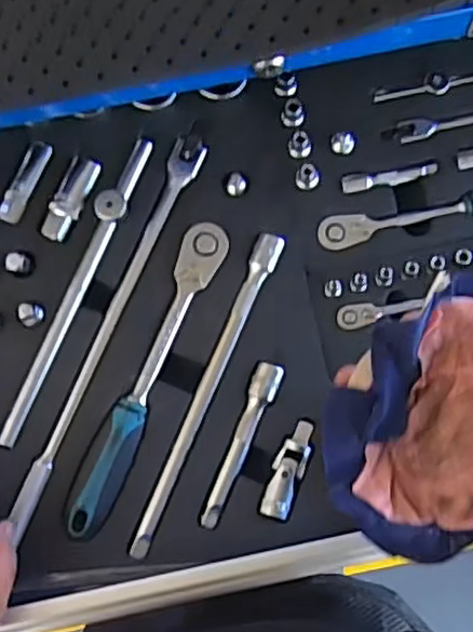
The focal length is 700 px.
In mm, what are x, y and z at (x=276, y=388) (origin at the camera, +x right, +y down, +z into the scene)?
(29, 53, 502)

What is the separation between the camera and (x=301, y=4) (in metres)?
0.486

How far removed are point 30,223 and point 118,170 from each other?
7.8 cm

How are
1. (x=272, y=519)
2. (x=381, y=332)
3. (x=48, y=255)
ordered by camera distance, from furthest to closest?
(x=48, y=255) > (x=272, y=519) > (x=381, y=332)

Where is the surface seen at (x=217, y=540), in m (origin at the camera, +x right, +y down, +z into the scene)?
(-0.013, 0.157, 0.477)

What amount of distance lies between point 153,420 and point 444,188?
0.278 m

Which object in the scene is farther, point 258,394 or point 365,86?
point 365,86

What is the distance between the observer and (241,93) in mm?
564

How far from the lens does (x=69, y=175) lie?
1.823ft

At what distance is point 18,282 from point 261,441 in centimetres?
21.5

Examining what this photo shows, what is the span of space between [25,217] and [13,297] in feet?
0.213

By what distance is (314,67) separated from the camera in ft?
1.868

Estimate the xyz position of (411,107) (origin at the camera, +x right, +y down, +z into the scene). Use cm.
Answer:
(13.6, -15.9, 55.7)

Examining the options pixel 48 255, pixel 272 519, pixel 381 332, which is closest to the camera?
pixel 381 332

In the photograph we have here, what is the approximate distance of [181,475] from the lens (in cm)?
49.2

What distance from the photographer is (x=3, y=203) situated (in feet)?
1.815

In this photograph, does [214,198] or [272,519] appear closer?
[272,519]

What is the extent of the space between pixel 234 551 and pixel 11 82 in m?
0.347

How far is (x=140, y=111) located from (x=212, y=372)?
0.211 m

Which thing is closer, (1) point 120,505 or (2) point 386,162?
(1) point 120,505

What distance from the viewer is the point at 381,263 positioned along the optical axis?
1.706ft

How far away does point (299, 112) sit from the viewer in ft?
1.821

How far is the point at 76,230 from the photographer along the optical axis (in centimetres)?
54.5
